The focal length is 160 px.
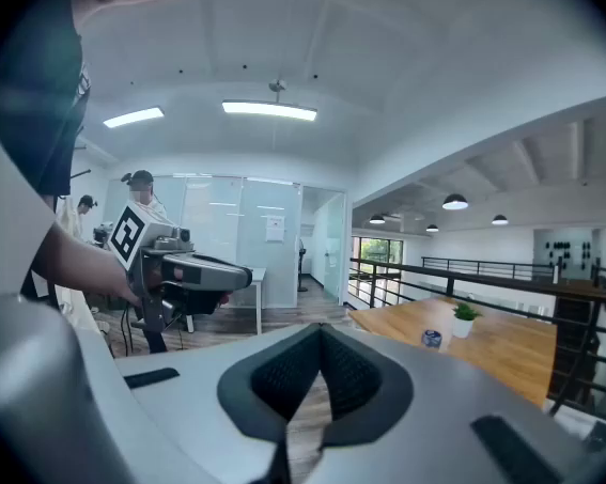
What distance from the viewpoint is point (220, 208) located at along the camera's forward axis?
279.6 centimetres

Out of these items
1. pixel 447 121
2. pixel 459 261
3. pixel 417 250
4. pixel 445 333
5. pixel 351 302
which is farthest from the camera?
pixel 417 250

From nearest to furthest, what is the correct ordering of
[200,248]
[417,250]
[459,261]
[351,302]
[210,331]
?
[210,331], [200,248], [351,302], [459,261], [417,250]

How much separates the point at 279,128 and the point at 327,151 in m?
1.11

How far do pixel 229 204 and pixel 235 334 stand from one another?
215.2 centimetres

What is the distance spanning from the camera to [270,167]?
2978mm

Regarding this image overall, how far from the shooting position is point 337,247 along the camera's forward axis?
3.50 m

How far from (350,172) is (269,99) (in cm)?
208.4

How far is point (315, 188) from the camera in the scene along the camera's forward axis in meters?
3.18

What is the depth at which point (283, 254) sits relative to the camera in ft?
9.81

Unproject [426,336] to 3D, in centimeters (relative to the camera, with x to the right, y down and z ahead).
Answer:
(52.3, 40.5, 51.3)

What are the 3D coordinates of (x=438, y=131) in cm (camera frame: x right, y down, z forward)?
(144.8, -123.9, 122.0)

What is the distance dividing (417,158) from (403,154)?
0.984 ft

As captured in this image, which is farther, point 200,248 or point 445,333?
point 200,248

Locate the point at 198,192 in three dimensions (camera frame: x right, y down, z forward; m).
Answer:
(-1.963, -0.916, 2.736)

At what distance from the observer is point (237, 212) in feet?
9.35

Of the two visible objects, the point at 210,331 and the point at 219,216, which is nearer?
the point at 210,331

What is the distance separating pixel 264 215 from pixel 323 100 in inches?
89.25

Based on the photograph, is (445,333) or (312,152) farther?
(312,152)

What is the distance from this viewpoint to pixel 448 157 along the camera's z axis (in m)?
1.16

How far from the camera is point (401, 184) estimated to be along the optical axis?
2.03 m

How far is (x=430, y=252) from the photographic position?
22.019ft

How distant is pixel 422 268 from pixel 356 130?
2.96 metres
